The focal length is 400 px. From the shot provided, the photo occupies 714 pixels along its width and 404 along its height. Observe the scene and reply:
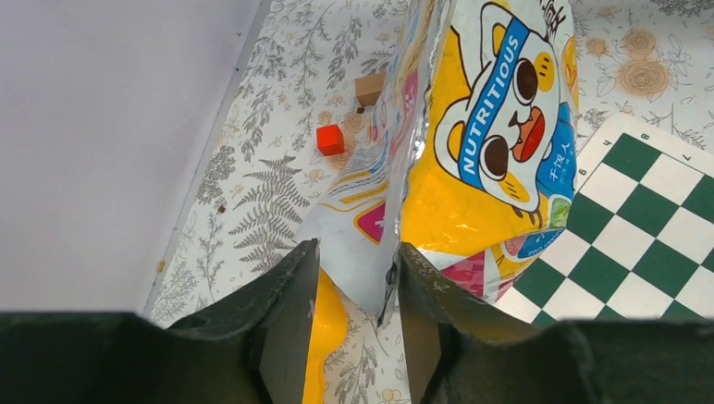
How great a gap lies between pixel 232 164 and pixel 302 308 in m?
0.42

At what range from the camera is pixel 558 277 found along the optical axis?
357mm

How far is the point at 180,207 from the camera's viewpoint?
50.7 cm

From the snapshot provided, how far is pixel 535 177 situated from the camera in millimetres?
236

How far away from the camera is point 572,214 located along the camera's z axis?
0.37m

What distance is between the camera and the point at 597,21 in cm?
41.9

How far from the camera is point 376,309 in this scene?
0.516 ft

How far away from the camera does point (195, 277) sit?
0.47 meters

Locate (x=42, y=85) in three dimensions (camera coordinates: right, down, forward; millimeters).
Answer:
(-273, -101, 344)

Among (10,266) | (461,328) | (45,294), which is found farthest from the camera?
(45,294)

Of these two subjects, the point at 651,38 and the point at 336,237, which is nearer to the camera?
the point at 336,237

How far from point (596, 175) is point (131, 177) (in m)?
0.48

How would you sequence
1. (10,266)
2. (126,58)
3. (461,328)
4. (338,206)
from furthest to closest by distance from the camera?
(126,58) → (10,266) → (338,206) → (461,328)

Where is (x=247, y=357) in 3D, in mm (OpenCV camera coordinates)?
(-17, 24, 61)

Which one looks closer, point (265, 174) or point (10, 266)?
point (10, 266)

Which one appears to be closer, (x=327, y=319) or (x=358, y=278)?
(x=358, y=278)

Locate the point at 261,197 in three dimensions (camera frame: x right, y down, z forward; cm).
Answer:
(-11.4, -0.5, 47.4)

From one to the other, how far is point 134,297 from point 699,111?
2.064 feet

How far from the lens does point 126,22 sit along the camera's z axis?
404mm

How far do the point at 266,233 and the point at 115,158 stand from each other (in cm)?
17.7

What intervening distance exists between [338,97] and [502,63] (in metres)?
0.29

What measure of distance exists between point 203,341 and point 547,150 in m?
0.25

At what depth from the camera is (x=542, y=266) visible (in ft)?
1.19
